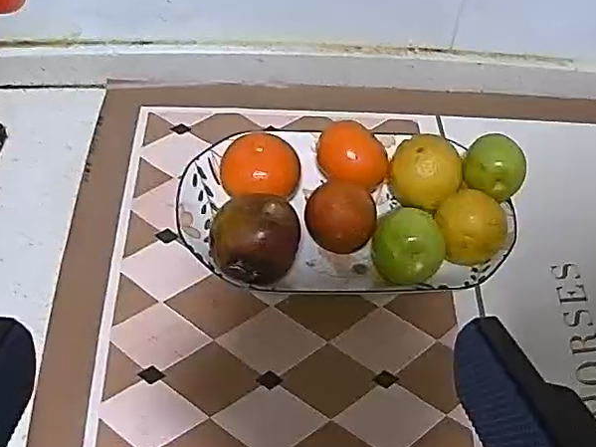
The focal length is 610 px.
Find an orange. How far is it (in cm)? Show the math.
Location: (262, 163)
Edge pixels: (221, 163), (300, 166)
Apparent span = √((300 − 221)² + (166 − 163)²) = 79 px
Actual span ≈ 6.2 cm
Depth = focal length × actual span / apparent span = 610 × 6.2 / 79 = 47.9 cm
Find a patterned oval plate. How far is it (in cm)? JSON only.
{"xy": [316, 271], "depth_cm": 46.2}
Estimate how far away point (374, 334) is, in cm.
43.5
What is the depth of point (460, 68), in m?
0.59
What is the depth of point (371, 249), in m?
0.47
